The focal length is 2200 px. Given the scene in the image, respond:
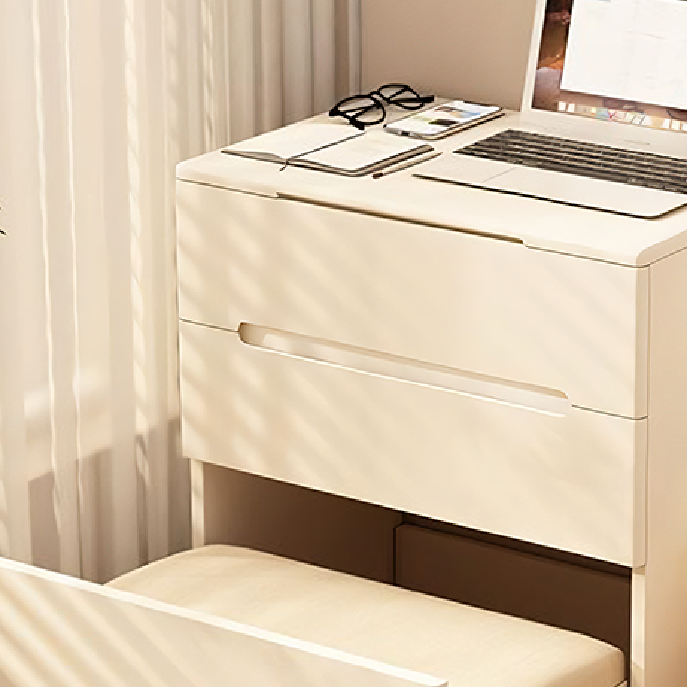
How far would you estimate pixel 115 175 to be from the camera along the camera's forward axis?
9.04ft

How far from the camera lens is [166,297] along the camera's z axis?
2.85m

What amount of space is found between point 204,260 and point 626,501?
0.62m

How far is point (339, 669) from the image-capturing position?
2.24m

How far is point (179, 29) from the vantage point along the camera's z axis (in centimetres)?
280

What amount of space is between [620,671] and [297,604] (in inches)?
15.2

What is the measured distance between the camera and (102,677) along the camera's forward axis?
244 centimetres

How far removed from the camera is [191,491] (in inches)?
114

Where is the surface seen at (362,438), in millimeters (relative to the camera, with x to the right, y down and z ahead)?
(23, 113, 2615)

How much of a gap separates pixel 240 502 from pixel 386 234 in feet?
1.69

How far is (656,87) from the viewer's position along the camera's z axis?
2703 mm

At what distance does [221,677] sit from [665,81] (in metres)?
0.93

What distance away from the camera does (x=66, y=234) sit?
8.80 ft

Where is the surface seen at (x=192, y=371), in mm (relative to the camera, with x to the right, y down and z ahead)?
(-186, 35, 2741)

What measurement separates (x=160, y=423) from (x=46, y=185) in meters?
0.38

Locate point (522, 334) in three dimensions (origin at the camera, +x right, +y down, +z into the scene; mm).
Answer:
(198, -10, 2441)

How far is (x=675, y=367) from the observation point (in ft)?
7.95

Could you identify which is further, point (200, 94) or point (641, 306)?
point (200, 94)

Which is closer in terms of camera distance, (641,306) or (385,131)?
(641,306)

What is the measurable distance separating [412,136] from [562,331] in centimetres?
48
